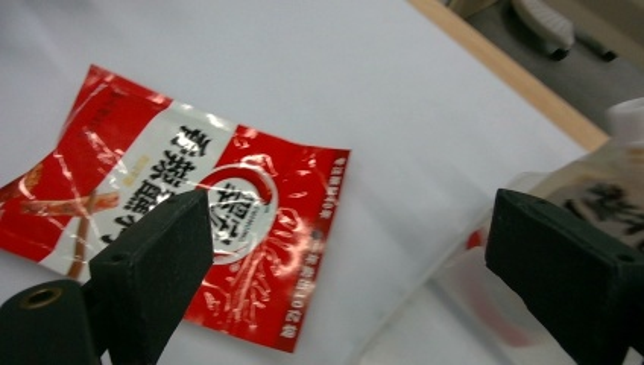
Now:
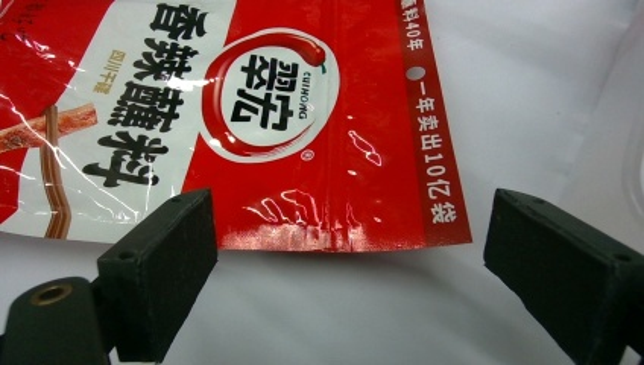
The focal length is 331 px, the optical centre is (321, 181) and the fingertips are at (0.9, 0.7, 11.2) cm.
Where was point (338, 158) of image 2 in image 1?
[249, 277]
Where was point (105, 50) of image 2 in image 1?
[137, 154]
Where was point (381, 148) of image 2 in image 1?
[276, 279]
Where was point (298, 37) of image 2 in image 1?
[261, 177]
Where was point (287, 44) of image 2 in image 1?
[253, 181]
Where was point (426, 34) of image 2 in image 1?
[335, 207]
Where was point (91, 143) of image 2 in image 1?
[110, 220]
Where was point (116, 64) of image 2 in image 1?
[141, 166]
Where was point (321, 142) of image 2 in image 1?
[245, 261]
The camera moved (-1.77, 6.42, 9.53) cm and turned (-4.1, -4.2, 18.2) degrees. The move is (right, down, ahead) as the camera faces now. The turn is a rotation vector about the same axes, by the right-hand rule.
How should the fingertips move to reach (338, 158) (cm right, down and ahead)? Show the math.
In image 1: (249, 277)
Lens distortion: small
With the camera's turn undone = (249, 277) rotated by (4.1, 4.2, -18.2) degrees = (304, 265)
Shift in y = 265 − 158 = 107 px
Pixels from centre = 265 − 181 = 84 px
Depth = (focal length × move down − pixels from centre × move ahead) ÷ shift = (331 × 6.42 − 84 × 9.53) ÷ 107 = (2125.02 − 800.52) ÷ 107 = 1324.5 ÷ 107 = 12.4 cm
Right of the camera = (x − centre x) × depth ÷ focal length = (338 − 321) × 12.4 ÷ 331 = 0.6 cm
Down from the camera = (y − centre y) × depth ÷ focal length = (158 − 181) × 12.4 ÷ 331 = -0.9 cm
Offset = (right, down, depth) − fingertips = (0.6, -0.9, 12.4) − (0.9, 0.7, 11.2) = (-0.3, -1.6, 1.2) cm
Between the fingers? no
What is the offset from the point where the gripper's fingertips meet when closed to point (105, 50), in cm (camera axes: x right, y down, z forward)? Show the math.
In image 1: (137, 154)
Lens distortion: small
With the camera's turn undone = (137, 154) rotated by (4.1, 4.2, -18.2) degrees = (164, 185)
Shift in y = 185 − 50 = 135 px
Pixels from centre = 185 − 181 = 4 px
Depth = (focal length × move down − pixels from centre × move ahead) ÷ shift = (331 × 6.42 − 4 × 9.53) ÷ 135 = (2125.02 − 38.12) ÷ 135 = 2086.9 ÷ 135 = 15.5 cm
Right of the camera = (x − centre x) × depth ÷ focal length = (105 − 321) × 15.5 ÷ 331 = -10.1 cm
Down from the camera = (y − centre y) × depth ÷ focal length = (50 − 181) × 15.5 ÷ 331 = -6.1 cm
Offset = (right, down, depth) − fingertips = (-10.1, -6.1, 15.5) − (0.9, 0.7, 11.2) = (-11.0, -6.8, 4.3) cm
Between the fingers? no
